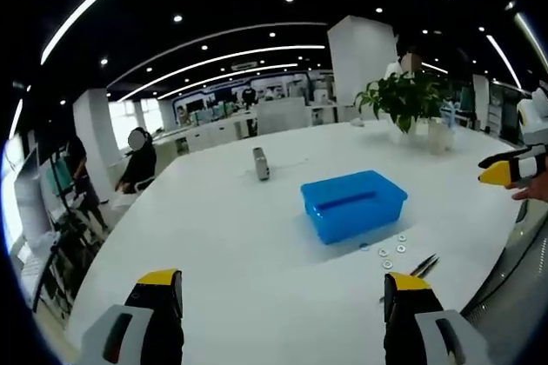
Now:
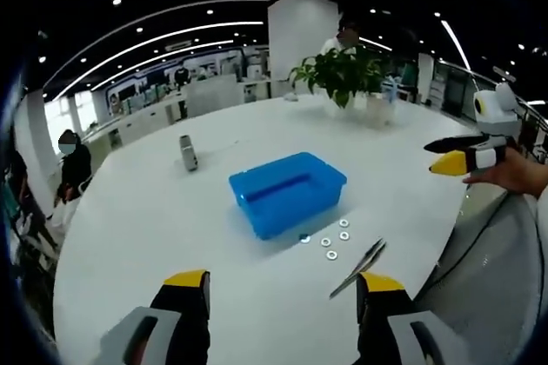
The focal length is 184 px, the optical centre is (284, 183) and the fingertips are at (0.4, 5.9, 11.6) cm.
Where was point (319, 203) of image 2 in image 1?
[381, 217]
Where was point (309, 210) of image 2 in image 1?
[371, 222]
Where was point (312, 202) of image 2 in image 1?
[375, 215]
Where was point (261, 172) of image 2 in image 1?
[331, 185]
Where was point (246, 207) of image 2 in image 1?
[314, 215]
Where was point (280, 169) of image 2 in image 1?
[348, 185]
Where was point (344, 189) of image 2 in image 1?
[405, 206]
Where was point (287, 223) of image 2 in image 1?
[350, 232]
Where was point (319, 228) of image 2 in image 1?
[379, 240]
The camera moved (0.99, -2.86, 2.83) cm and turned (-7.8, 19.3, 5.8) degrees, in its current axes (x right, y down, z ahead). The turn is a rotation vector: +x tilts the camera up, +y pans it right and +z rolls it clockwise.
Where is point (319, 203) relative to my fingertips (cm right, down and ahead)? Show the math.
In image 1: (381, 217)
Lens distortion: too large to triangulate
Depth by eye ≈ 29.0 cm
Right of the camera ≈ 5.7 cm
Down from the camera ≈ 3.3 cm
Offset = (right, down, depth) − fingertips = (5.7, 3.3, 29.0) − (0.4, 5.9, 11.6) = (5.3, -2.6, 17.4) cm
Between the fingers? no
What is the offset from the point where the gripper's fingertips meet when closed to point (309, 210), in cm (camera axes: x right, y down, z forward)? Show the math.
In image 1: (371, 222)
Lens distortion: too large to triangulate
Depth by eye ≈ 28.4 cm
Right of the camera = (x − centre x) × depth ÷ focal length = (309 − 284) × 28.4 ÷ 184 = 3.9 cm
Down from the camera = (y − centre y) × depth ÷ focal length = (210 − 183) × 28.4 ÷ 184 = 4.2 cm
Offset = (right, down, depth) − fingertips = (3.9, 4.2, 28.4) − (0.4, 5.9, 11.6) = (3.5, -1.7, 16.8) cm
Between the fingers? no
